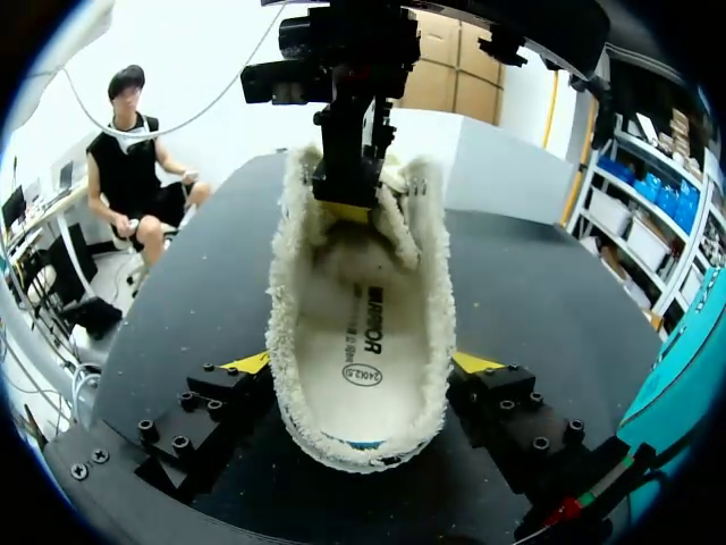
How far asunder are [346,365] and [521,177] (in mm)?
391

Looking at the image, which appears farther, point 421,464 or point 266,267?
point 266,267

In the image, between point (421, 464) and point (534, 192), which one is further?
point (534, 192)

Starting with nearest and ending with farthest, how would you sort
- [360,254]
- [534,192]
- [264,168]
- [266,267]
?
1. [360,254]
2. [266,267]
3. [534,192]
4. [264,168]

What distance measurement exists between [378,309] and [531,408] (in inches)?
3.54

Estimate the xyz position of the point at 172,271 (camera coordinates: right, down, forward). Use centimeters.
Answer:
(-17.4, 0.3, 17.0)

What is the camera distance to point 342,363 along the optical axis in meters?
0.100

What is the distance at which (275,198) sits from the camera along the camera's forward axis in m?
0.308

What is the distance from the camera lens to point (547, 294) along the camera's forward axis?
7.69 inches

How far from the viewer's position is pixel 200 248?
0.202 m

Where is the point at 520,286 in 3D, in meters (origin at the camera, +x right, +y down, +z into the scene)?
(0.156, 0.018, 0.202)

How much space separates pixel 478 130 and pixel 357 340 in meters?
0.313

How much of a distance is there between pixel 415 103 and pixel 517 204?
1.138 metres

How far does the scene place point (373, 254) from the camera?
14.0cm

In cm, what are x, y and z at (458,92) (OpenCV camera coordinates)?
(58.7, -108.1, 109.3)

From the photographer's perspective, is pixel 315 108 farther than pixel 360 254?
Yes

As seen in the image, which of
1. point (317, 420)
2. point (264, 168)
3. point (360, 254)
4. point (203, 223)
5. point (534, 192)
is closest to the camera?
point (317, 420)

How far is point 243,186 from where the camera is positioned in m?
0.349

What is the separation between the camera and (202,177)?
4.219 ft

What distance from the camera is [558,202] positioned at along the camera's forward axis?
1.146 feet

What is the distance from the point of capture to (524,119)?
1.049 m

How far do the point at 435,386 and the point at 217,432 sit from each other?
0.074 meters

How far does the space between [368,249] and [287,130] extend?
144.9cm
